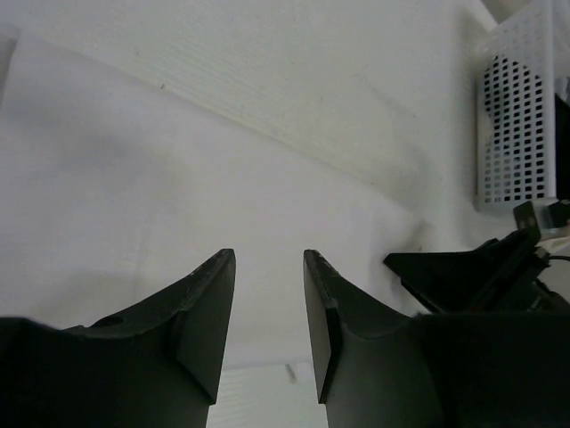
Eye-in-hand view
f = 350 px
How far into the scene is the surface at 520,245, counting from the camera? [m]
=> About 0.294 m
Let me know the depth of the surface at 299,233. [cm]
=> About 29.0 cm
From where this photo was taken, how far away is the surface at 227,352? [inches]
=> About 9.6 in
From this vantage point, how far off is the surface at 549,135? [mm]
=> About 427 mm
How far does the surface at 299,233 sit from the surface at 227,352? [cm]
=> About 10.9 cm
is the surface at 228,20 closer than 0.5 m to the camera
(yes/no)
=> Yes
